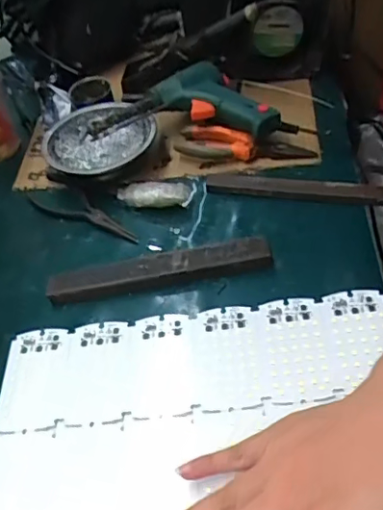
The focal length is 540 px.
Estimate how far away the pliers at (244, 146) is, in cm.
61.2
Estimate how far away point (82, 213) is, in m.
0.58
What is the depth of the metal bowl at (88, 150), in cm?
63.4
